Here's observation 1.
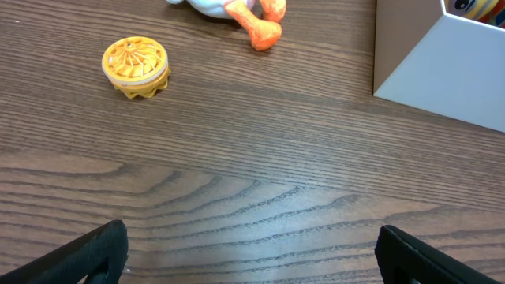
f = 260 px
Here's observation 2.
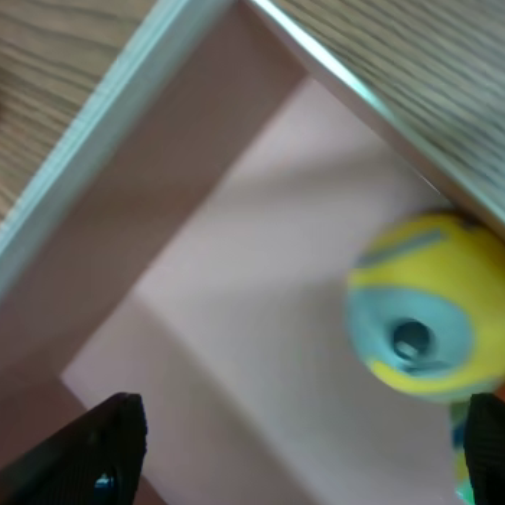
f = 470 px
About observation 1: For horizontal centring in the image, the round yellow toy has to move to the right.
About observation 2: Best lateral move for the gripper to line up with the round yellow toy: right.
